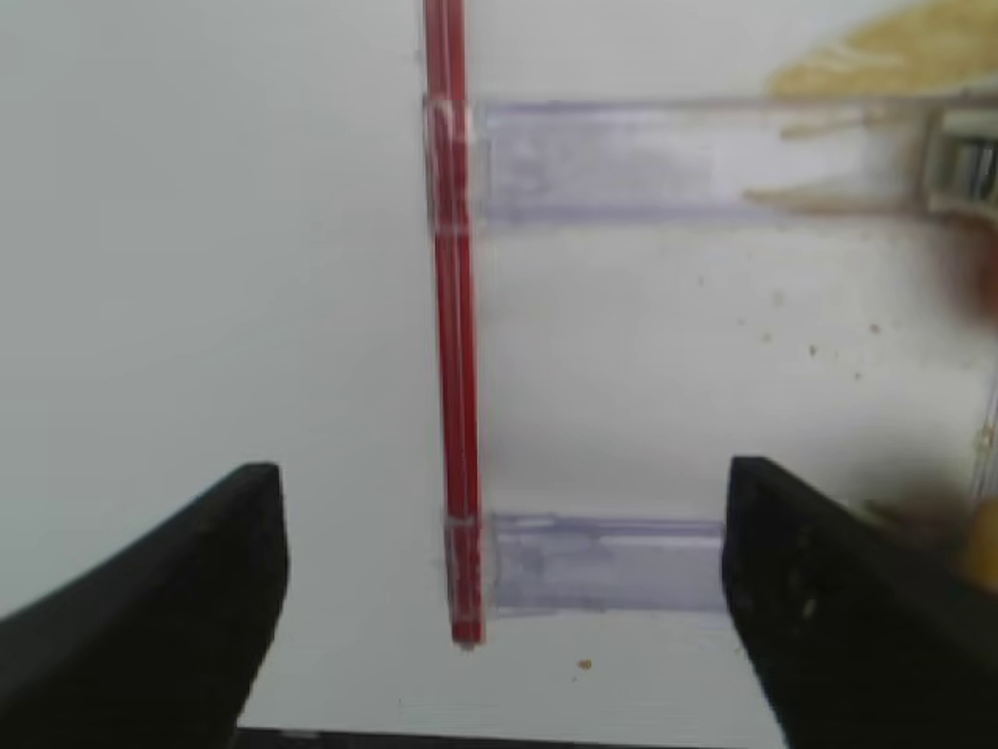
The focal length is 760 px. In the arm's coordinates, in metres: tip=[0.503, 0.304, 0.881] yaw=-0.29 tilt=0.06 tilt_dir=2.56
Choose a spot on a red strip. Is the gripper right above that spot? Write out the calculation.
Red strip: at (451, 342)
Where the gripper would land: (522, 298)
Error right in the picture ≈ -0.022 m
Error up in the picture ≈ -0.015 m
Picture right, in the arm's axes = (cos(yaw), sin(yaw)) = (cos(-0.29), sin(-0.29)) = (0.958, -0.286)
Picture up, in the arm's axes = (-sin(yaw), cos(yaw)) = (0.286, 0.958)
Move = error right * picture right + error up * picture up = -0.022 * (0.958, -0.286) + (-0.015) * (0.286, 0.958) = (-0.025, -0.008) m
Goal = tip + move = (0.503, 0.304) + (-0.025, -0.008) = (0.478, 0.296) m
Length of the move = sqrt((-0.025)^2 + (-0.008)^2) = 0.026 m
Lined up (within 0.02 m)? 0.026 >= 0.02, so no
